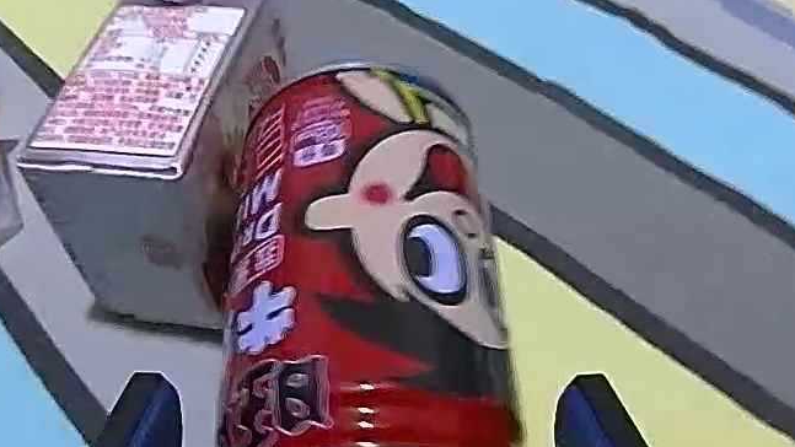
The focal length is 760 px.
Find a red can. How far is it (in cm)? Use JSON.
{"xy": [369, 410], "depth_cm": 10.4}
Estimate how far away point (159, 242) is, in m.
0.146
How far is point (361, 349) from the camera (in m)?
0.109
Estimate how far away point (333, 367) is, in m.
0.108
